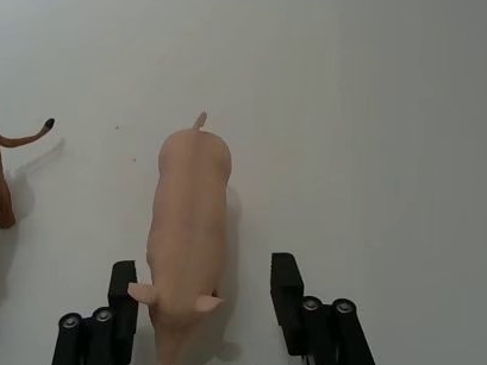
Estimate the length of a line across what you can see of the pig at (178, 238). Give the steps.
True size ≈ 2.9 cm
Opposite edges: (149, 232), (225, 249)
Size in pixels = √((225 − 149)² + (249 − 232)²) = 78 px
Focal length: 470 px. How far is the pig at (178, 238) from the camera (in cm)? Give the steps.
Depth = focal length × true size / size in pixels = 470 × 2.9 / 78 = 17.5 cm
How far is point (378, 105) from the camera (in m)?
0.269
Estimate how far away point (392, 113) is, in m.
0.264
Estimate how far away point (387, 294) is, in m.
0.195
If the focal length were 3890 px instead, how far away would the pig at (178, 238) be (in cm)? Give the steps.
Depth = focal length × true size / size in pixels = 3890 × 2.9 / 78 = 144.6 cm
